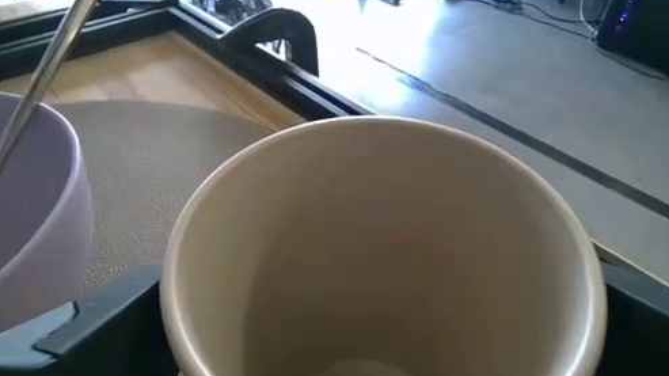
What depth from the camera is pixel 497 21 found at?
2.483m

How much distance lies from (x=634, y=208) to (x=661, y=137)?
481mm

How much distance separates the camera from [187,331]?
0.071 metres

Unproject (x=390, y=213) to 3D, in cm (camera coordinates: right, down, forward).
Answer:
(1.4, 0.7, 11.4)

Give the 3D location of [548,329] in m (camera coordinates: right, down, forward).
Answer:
(0.041, 0.027, 0.084)

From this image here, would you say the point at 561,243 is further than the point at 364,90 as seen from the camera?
No

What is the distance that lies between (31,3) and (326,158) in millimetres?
492

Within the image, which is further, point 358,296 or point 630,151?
point 630,151

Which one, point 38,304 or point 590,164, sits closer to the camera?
point 38,304

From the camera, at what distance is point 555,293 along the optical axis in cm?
8.4

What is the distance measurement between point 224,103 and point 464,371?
0.263 metres

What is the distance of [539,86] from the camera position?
1.953 metres

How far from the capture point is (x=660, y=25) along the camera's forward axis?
6.658ft

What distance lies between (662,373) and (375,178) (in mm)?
66

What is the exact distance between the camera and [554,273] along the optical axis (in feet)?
0.280

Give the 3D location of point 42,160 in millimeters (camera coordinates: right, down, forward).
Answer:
(-119, -11, 178)

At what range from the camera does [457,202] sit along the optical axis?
10.5 centimetres

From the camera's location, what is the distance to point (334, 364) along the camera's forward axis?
142 mm

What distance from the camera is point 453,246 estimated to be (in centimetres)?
11.0

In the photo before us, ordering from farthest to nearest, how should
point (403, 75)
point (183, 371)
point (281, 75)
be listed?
point (403, 75) > point (281, 75) > point (183, 371)

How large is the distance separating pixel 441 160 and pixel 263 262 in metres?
0.050

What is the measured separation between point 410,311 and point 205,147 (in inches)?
7.73

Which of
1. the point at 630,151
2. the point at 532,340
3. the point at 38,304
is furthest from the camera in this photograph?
the point at 630,151
